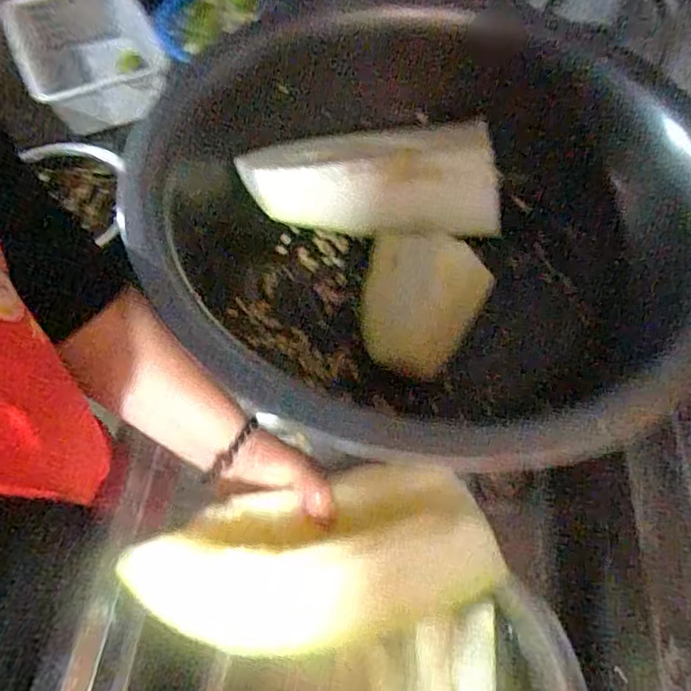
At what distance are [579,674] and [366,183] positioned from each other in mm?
525

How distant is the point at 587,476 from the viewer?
0.524 metres

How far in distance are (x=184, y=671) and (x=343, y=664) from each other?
0.160 m

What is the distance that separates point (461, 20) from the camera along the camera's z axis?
550 mm

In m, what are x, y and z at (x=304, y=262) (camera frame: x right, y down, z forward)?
(-0.042, -0.089, 0.572)

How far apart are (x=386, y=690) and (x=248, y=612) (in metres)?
0.304

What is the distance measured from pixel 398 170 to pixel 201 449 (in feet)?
1.054

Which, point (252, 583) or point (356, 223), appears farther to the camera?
point (356, 223)

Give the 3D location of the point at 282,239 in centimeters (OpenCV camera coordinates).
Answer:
(-6.7, -11.5, 58.1)

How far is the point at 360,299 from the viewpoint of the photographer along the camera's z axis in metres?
0.557

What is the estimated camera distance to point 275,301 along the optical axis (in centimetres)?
54.8

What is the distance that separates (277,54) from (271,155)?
0.099 metres

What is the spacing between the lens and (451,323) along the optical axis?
54.5cm

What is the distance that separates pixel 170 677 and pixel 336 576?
30.0cm

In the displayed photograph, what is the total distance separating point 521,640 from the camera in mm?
588

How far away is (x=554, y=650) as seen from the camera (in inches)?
22.52

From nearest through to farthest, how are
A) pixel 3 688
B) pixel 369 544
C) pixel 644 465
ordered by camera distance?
pixel 3 688
pixel 369 544
pixel 644 465

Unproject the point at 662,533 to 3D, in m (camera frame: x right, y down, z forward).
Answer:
(0.289, 0.169, 0.508)

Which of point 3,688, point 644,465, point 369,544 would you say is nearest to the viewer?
point 3,688

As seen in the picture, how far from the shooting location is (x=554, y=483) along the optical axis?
1.776 ft

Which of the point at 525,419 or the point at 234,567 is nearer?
the point at 234,567

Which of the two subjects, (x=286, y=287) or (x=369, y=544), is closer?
(x=369, y=544)

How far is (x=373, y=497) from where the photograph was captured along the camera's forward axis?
43.4 centimetres
